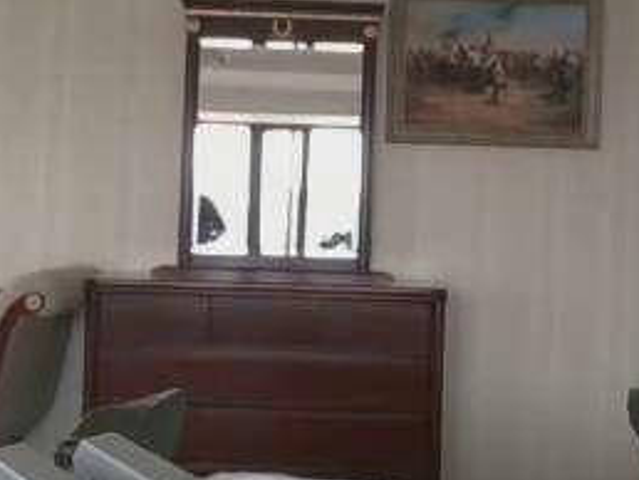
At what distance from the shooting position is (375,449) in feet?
10.399

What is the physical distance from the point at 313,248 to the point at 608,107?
1222mm

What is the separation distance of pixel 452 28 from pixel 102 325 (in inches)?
64.79

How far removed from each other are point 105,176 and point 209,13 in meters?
0.708

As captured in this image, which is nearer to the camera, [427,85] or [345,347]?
[345,347]

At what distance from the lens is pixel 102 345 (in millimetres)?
3150

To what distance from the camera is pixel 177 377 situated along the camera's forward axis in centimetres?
312.6

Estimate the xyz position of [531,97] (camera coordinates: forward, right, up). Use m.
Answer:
(3.601, 0.791, 0.532)

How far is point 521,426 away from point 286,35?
1.680 metres

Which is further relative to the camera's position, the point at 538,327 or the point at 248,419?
the point at 538,327

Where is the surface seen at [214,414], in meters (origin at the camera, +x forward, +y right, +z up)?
(3.162, -0.332, -0.553)

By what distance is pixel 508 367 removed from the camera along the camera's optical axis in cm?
362.2

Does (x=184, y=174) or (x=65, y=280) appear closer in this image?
(x=65, y=280)

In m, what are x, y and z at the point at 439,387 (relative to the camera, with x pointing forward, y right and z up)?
(3.161, 0.388, -0.472)

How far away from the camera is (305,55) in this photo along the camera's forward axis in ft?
11.692

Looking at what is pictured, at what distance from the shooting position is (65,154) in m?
3.605

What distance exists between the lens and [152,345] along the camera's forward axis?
3152 mm

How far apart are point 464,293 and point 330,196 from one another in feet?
2.003

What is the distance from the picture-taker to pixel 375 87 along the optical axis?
11.730ft

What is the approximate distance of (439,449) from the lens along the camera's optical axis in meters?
3.166

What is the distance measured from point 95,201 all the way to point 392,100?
1.152 metres
